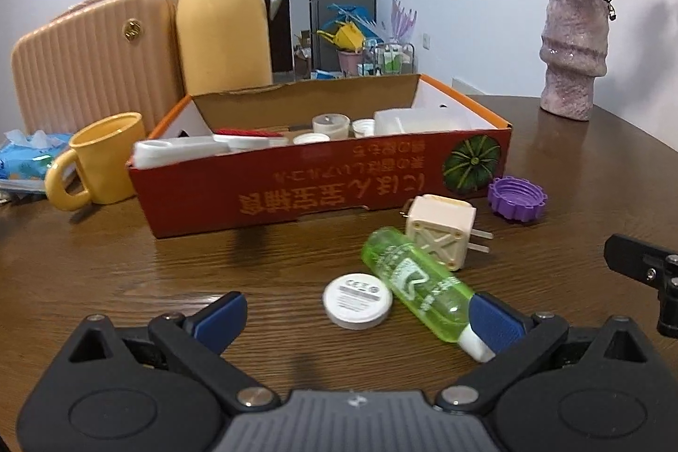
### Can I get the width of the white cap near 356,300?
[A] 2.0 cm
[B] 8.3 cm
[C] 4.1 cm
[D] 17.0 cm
[C] 4.1 cm

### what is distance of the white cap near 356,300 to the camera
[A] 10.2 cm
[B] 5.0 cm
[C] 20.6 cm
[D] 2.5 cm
[C] 20.6 cm

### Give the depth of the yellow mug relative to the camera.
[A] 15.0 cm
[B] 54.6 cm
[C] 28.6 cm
[C] 28.6 cm

